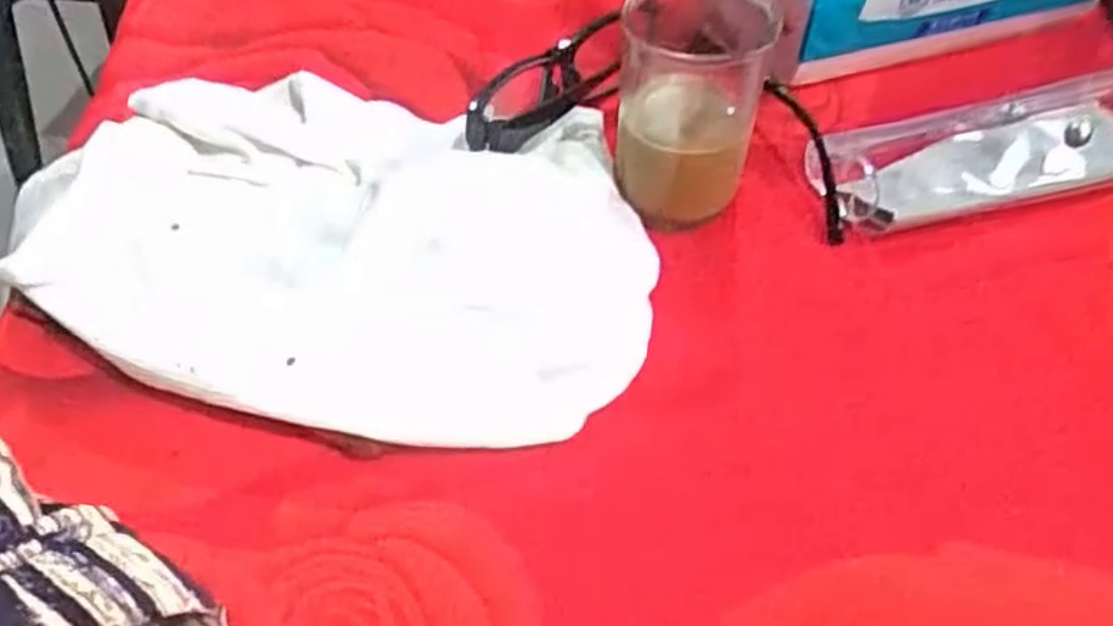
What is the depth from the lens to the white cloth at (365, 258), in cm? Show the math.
Edge pixels: (12, 229), (654, 310)
Physical size parallel to the image plane ≈ 24.4 cm
Size in the image = √((654 - 12)² + (310 - 229)²) = 647 px
Focal length ≈ 950 px
Depth = focal length × physical size / size in the image = 950 × 24.4 / 647 = 35.8 cm
